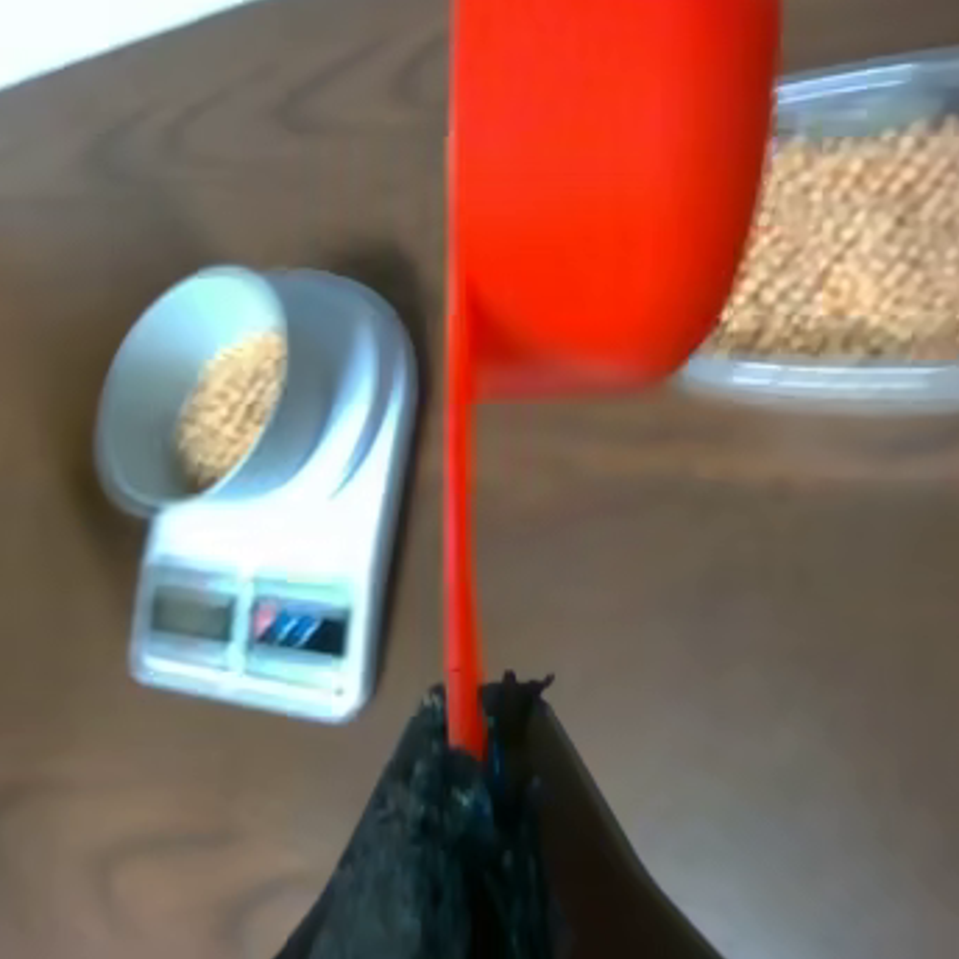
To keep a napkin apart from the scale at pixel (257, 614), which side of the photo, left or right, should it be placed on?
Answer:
Right
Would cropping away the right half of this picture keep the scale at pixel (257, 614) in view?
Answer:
Yes
